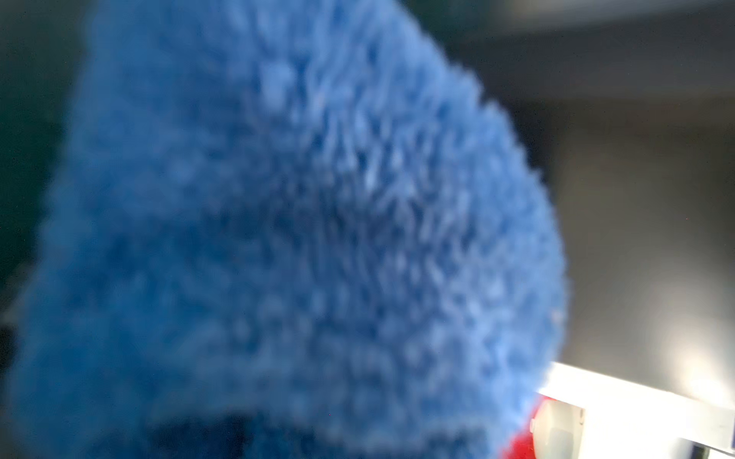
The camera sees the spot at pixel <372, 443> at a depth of 5.1 cm.
